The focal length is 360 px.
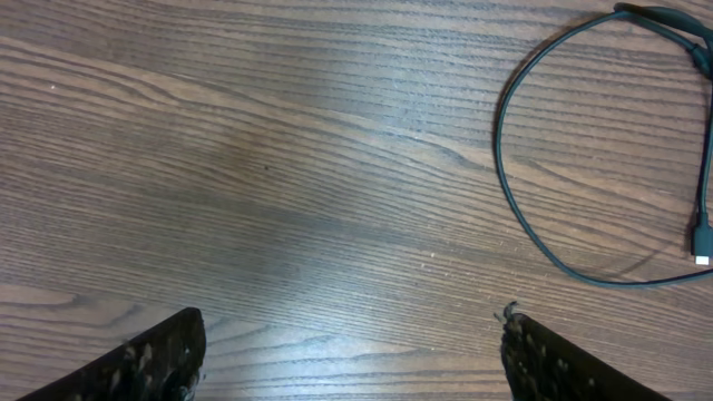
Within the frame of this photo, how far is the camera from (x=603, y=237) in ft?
0.92

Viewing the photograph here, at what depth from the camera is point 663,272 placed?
0.963 ft

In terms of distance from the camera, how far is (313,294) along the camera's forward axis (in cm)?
27.0

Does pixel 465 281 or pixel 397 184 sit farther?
pixel 465 281

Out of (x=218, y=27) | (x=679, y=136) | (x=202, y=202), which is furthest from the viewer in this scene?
(x=679, y=136)

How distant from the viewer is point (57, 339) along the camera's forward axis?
10.24 inches

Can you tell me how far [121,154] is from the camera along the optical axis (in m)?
0.24

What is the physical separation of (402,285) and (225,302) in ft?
0.43

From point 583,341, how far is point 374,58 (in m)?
0.28

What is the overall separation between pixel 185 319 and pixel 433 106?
0.21m

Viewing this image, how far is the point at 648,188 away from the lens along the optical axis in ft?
0.90

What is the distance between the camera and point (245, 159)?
0.800ft

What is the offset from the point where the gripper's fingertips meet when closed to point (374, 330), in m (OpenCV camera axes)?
(0.014, 0.067, 0.187)

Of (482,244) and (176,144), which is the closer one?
(176,144)

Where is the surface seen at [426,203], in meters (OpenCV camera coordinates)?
(0.049, 0.002, 0.262)

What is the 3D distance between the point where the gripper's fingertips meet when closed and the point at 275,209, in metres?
0.17

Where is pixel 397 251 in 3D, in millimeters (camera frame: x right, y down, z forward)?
(29, 37, 269)

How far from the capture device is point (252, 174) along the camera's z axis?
0.25 metres

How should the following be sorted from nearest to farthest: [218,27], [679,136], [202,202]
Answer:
[218,27], [202,202], [679,136]

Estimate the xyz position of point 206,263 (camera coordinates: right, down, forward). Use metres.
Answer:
(-0.108, 0.044, 0.258)

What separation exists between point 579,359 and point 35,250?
1.038ft

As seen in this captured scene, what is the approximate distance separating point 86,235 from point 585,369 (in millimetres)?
290

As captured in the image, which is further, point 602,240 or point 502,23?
point 602,240

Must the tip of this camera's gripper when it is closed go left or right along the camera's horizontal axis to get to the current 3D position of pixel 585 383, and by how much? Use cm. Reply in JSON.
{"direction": "right", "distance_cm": 4.1}

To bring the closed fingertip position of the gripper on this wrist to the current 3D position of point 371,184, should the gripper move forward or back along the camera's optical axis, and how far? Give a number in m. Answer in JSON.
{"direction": "forward", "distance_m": 0.160}

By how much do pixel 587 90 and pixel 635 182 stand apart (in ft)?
0.27

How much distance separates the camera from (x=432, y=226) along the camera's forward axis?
10.50 inches
